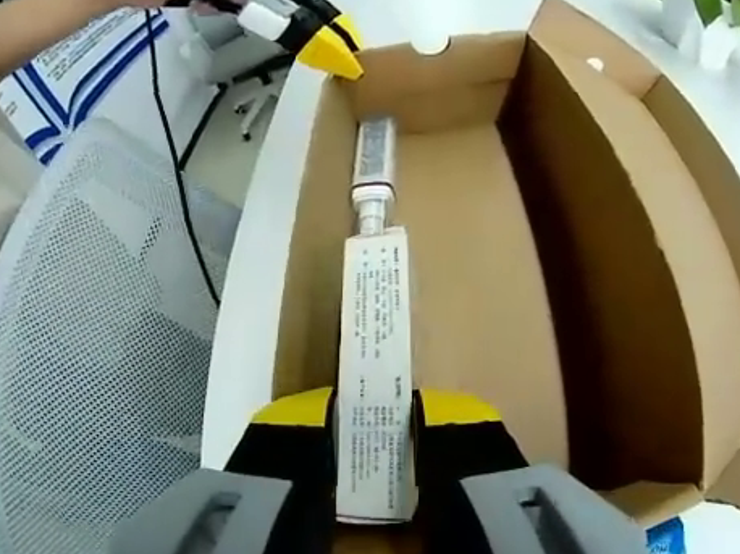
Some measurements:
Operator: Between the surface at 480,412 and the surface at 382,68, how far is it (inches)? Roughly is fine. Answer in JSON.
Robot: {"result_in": 9}
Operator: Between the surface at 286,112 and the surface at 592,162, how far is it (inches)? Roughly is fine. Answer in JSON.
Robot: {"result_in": 13}
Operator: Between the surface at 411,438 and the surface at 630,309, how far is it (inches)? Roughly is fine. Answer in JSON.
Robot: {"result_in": 4}
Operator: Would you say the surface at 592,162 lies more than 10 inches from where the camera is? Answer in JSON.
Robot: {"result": false}
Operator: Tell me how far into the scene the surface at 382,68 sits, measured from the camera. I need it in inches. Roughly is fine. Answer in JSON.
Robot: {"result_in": 9}
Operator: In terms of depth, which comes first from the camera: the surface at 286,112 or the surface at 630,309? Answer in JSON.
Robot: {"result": "surface at 630,309"}
